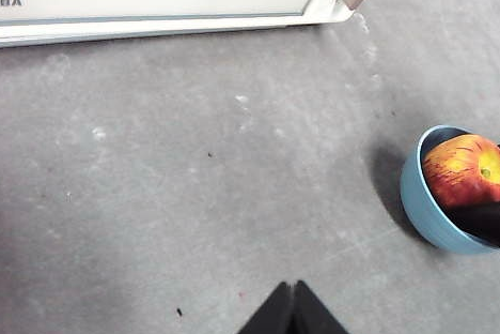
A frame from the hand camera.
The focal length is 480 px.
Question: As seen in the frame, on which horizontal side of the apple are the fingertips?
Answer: left

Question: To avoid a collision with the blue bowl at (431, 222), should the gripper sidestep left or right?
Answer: left

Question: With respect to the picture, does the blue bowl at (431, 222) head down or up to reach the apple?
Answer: up

